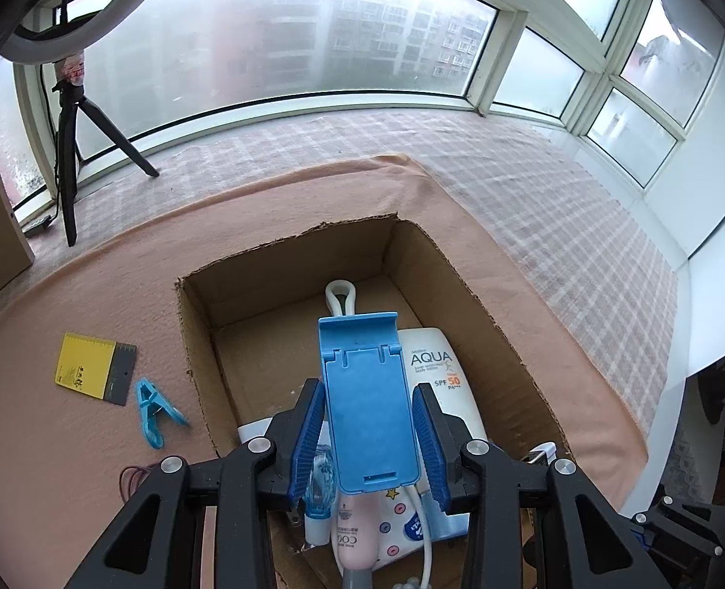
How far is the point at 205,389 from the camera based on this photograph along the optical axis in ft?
0.439

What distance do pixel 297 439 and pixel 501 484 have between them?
5.8cm

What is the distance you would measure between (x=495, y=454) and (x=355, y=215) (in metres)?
0.266

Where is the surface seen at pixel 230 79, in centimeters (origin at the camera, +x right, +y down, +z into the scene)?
(-20.6, -33.7, 34.4)

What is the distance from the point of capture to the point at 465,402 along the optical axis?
0.520 feet

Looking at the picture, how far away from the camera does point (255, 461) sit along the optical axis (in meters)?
0.067

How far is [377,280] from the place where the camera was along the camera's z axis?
0.249m

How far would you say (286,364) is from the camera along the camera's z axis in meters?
0.197

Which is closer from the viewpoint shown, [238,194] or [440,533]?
[440,533]

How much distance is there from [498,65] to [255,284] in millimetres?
747

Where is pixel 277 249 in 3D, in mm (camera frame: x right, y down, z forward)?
(-54, -28, 183)

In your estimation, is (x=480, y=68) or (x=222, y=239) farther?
(x=480, y=68)

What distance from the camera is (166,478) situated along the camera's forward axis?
0.182 feet

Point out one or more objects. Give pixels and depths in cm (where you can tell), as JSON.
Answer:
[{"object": "yellow card", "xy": [95, 362]}, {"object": "open cardboard box", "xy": [289, 264], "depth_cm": 19.6}, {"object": "blue plastic phone stand", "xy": [367, 406], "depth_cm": 11.1}, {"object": "blue clothes peg", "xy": [154, 410], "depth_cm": 15.5}]

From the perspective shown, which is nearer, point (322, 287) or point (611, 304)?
point (322, 287)

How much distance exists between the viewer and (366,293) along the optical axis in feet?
0.787

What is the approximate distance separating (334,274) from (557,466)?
0.193m

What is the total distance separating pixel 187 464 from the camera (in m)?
0.064
